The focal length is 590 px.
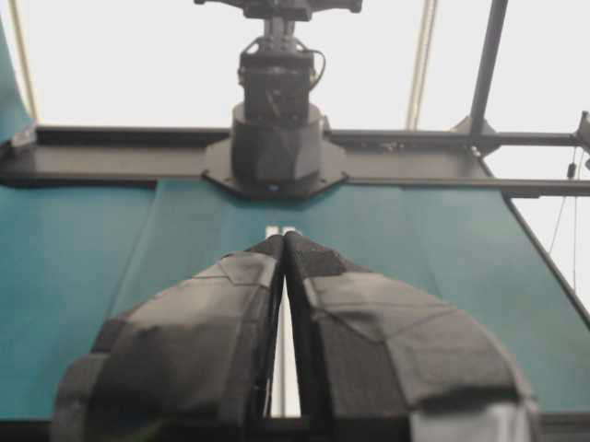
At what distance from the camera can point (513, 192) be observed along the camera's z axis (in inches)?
25.92

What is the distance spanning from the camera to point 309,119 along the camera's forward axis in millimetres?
573

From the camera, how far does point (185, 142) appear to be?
0.71 meters

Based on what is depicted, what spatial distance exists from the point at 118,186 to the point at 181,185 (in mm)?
69

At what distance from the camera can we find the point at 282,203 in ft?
1.92

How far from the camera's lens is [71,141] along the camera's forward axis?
0.71m

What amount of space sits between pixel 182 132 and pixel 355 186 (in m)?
0.23

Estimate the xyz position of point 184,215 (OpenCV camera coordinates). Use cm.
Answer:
(-9.6, -0.1, 56.5)

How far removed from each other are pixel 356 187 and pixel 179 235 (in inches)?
7.89

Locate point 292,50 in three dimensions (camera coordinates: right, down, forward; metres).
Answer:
(0.008, -0.152, 0.533)

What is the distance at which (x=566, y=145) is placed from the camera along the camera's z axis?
2.461ft

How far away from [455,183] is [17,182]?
0.47 m

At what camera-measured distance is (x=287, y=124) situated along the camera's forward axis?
0.56 meters

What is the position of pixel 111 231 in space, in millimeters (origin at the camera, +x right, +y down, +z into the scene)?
(-162, 14, 548)

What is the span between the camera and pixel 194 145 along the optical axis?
2.318ft

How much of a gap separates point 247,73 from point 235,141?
77 mm

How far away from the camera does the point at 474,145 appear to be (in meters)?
0.74
